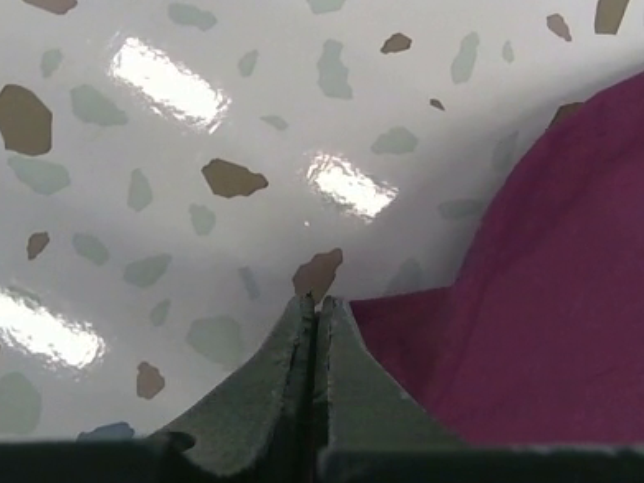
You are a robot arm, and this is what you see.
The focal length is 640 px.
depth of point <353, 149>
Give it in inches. I'd say 7.9 inches.
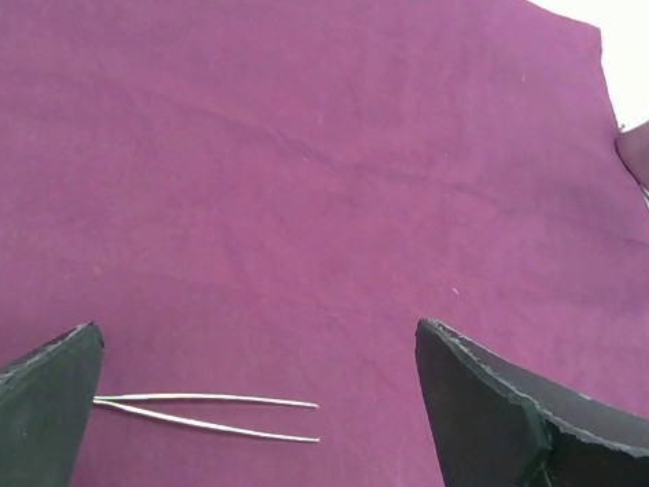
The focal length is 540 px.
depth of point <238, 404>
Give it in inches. I'd say 10.0 inches.
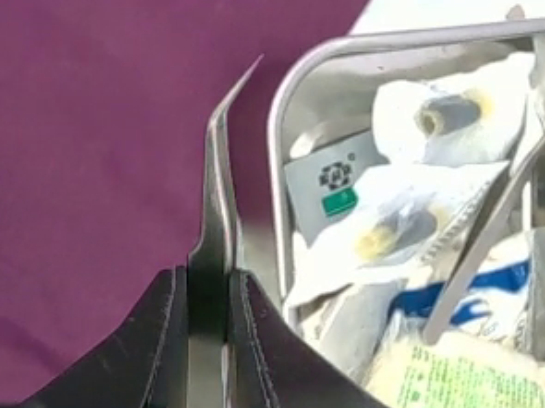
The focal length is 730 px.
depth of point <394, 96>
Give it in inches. I'd say 9.9 inches.
